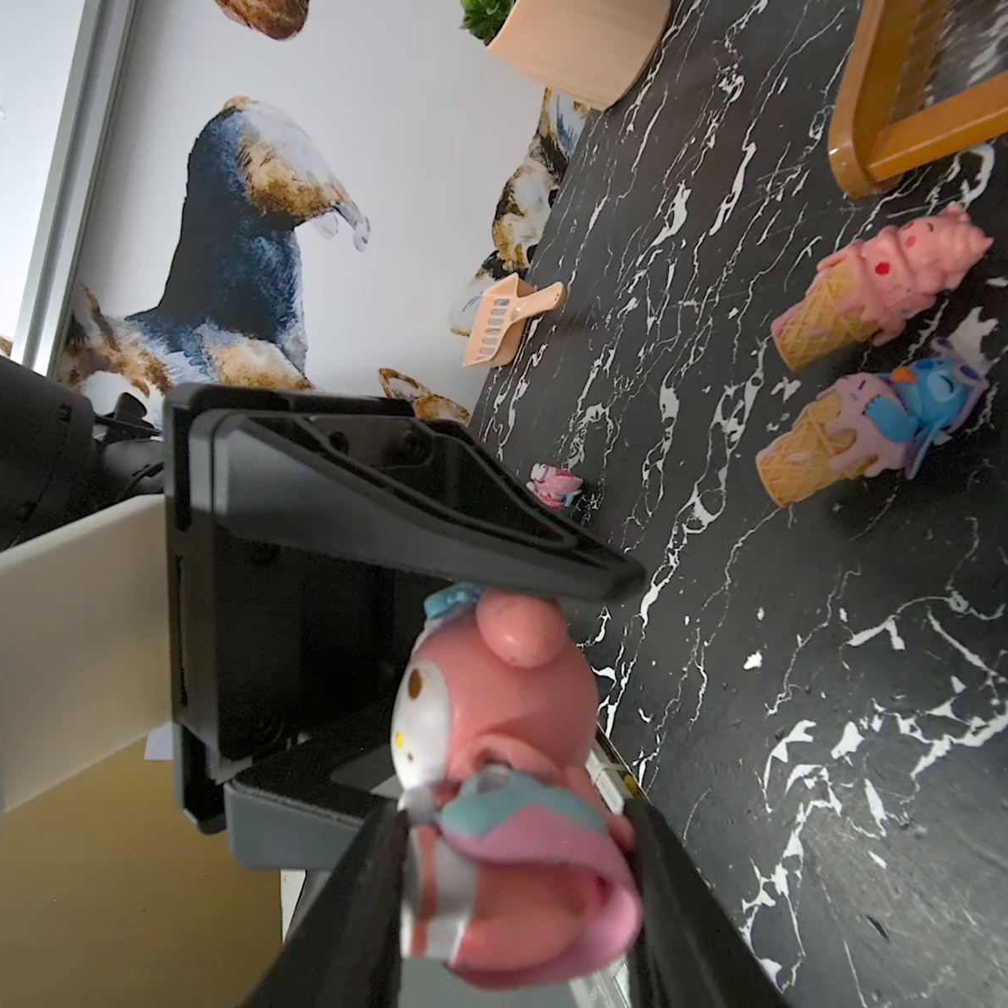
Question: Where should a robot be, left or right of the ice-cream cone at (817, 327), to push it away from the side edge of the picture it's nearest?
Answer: right

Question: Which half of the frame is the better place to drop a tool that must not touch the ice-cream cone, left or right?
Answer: left

